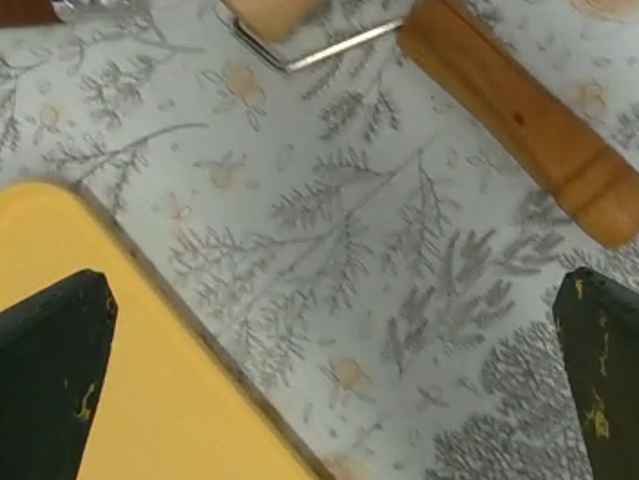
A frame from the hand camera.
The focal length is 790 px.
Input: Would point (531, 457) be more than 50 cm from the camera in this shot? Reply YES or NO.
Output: NO
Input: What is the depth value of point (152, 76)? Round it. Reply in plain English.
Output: Point (152, 76) lies at roughly 35 cm from the camera.
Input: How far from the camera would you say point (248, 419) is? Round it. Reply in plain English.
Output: Point (248, 419) has a depth from the camera of 33 cm.
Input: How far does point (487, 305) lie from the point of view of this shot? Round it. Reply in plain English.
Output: From the viewpoint of this photo, point (487, 305) is 31 cm away.
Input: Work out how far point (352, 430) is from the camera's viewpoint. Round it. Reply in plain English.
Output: Relative to the camera, point (352, 430) sits at a depth of 33 cm.
